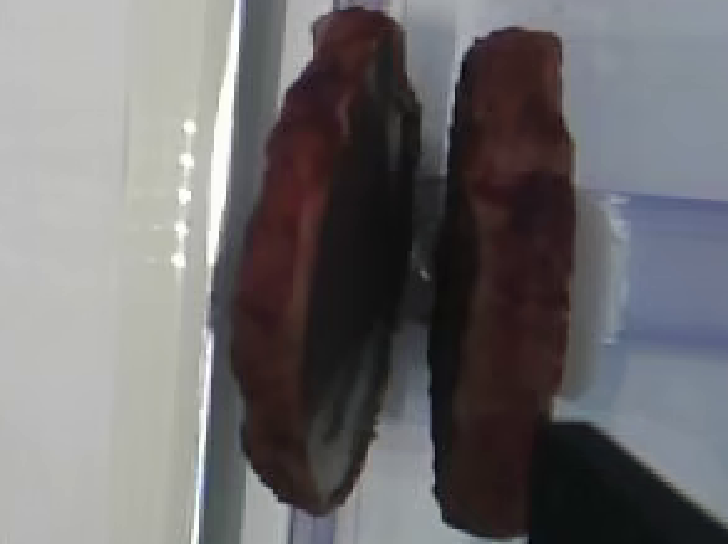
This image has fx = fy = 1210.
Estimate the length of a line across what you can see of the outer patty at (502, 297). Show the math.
Real size ≈ 8.6 cm
Opposite edges: (483, 537), (524, 30)
Size in the image = √((524 − 483)² + (537 − 30)²) = 509 px
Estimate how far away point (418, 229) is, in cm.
26.6
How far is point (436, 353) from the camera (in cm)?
23.1
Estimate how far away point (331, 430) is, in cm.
20.9
